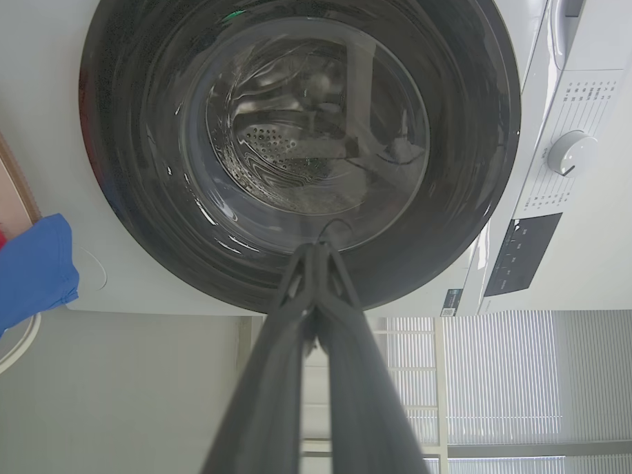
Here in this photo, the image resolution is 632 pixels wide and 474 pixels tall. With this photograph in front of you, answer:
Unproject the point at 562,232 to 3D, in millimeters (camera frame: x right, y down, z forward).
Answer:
(382, -7, 504)

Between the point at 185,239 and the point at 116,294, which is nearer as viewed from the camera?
the point at 185,239

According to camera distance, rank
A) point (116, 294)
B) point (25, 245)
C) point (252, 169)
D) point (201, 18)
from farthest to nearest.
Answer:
point (116, 294)
point (252, 169)
point (25, 245)
point (201, 18)

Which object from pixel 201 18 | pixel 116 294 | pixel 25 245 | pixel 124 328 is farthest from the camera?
pixel 124 328

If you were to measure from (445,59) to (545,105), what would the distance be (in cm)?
15.3

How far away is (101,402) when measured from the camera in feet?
2.503

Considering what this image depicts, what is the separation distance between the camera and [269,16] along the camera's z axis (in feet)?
1.156

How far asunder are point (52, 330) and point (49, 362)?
0.187ft

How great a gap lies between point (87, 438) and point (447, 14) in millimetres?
970

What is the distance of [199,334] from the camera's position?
50.02 inches

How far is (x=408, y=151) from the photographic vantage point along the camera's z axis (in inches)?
16.68

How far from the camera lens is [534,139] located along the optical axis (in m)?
0.408

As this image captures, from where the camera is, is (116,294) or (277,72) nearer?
(277,72)

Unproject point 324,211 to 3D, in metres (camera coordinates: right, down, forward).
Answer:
(0.012, -0.038, 0.503)

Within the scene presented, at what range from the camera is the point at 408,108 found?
397mm

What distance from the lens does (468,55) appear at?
12.73 inches

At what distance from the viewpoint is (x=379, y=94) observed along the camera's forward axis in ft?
1.304

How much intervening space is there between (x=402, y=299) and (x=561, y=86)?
0.367 metres

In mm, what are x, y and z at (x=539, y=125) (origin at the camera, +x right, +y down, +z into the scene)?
(275, -137, 399)

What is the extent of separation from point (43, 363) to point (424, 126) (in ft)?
2.443

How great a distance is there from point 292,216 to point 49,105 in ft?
1.090

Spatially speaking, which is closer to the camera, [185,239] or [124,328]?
[185,239]

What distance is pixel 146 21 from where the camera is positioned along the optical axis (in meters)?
0.320
